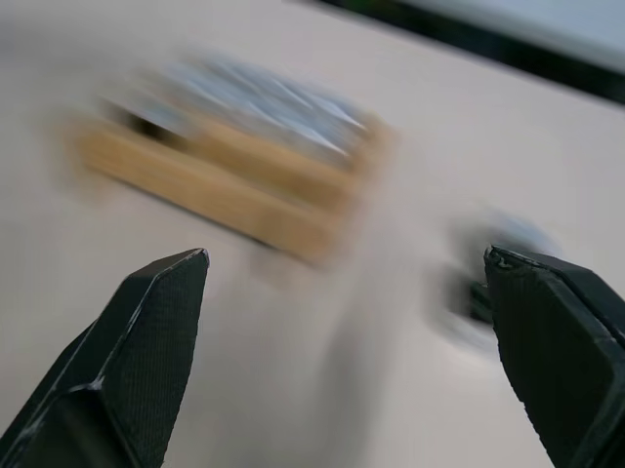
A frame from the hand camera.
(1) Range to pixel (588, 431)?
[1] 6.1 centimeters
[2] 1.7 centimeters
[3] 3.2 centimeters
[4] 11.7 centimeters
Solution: 1
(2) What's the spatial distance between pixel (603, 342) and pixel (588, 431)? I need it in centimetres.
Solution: 1.5 centimeters
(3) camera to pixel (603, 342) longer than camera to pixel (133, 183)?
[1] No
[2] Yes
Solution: 1
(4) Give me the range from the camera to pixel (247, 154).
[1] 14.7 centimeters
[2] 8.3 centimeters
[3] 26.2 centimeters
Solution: 3
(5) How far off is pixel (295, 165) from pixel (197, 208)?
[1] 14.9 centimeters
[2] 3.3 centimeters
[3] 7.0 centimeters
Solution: 3
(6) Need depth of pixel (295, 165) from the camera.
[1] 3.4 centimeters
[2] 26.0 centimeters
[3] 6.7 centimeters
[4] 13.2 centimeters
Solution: 2
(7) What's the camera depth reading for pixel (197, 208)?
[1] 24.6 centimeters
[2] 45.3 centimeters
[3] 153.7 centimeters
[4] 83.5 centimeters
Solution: 1
